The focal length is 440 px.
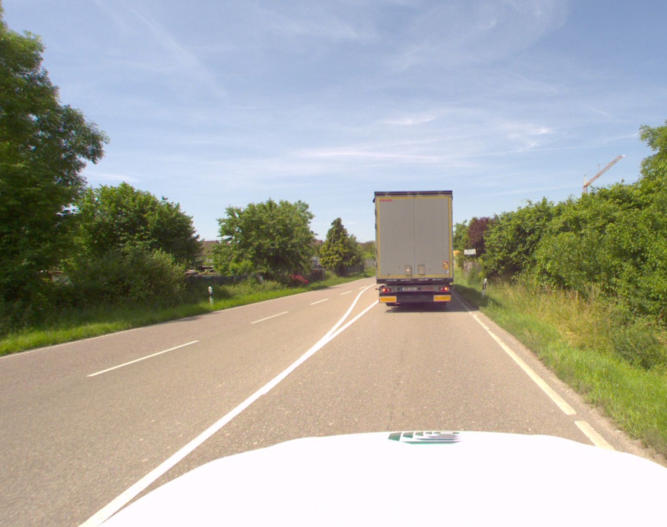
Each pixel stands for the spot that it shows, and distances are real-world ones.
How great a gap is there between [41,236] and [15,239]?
1.90 feet

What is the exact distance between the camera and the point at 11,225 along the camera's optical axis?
48.2 ft

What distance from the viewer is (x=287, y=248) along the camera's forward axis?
33.2 m

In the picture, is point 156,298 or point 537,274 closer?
point 537,274

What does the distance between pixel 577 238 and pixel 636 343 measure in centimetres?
697

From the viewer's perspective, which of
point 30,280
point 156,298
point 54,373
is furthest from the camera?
point 156,298

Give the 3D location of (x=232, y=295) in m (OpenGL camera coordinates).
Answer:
(-5.12, -1.71, -25.15)

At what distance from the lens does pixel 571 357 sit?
598cm

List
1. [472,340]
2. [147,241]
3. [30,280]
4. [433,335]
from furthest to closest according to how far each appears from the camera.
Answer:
[147,241] > [30,280] > [433,335] > [472,340]

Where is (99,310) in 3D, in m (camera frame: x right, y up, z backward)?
(-7.63, -1.58, -16.69)

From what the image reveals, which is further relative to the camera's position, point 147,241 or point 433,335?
point 147,241

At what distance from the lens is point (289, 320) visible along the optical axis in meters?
13.3

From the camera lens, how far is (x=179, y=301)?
20697 millimetres

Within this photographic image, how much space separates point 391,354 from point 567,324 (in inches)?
186

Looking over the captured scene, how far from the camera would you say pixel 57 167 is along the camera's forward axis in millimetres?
17596

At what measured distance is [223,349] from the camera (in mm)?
9103

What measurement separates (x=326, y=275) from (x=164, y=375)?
4435 cm

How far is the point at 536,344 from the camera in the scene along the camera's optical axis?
7.08m

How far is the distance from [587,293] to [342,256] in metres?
45.7

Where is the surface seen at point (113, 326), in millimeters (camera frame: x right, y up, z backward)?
(-6012, -1777, -13920)

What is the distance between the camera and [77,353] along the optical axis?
9979 millimetres

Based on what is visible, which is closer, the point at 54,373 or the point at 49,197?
the point at 54,373

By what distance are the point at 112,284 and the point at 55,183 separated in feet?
16.8
